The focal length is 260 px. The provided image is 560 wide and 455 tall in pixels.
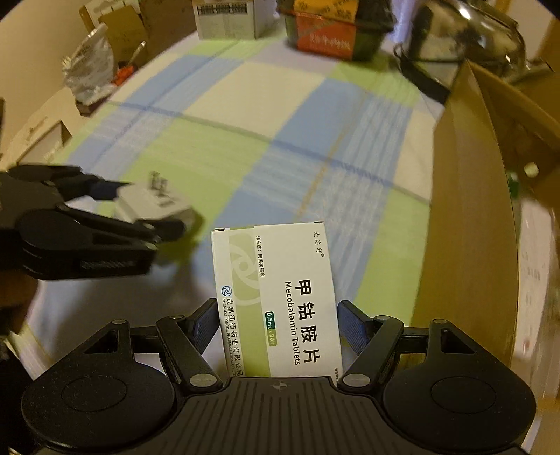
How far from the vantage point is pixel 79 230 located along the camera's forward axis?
0.369ft

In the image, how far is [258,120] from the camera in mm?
305

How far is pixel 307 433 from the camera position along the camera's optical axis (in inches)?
1.62

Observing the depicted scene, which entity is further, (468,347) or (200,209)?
(200,209)

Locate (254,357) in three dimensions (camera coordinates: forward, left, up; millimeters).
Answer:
(118, 12, -56)

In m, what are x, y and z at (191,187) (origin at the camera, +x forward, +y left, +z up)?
(0.263, 0.093, 0.059)

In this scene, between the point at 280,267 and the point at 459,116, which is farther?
the point at 459,116

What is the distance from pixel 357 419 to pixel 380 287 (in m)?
0.188

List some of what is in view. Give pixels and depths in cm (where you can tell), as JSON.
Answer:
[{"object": "shiny kettle", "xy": [469, 38]}, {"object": "carton", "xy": [469, 227], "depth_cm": 14.7}, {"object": "plug", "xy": [153, 203], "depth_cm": 19.2}]

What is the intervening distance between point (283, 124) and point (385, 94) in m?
0.182

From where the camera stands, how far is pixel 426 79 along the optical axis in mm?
320

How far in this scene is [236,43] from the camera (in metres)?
0.410

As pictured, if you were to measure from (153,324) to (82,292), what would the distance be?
3.78 inches

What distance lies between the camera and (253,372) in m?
0.116

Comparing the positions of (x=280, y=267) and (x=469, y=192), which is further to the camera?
(x=469, y=192)

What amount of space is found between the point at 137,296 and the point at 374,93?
40.7 cm

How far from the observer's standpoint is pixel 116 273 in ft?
0.425

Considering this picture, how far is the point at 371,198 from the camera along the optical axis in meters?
0.256
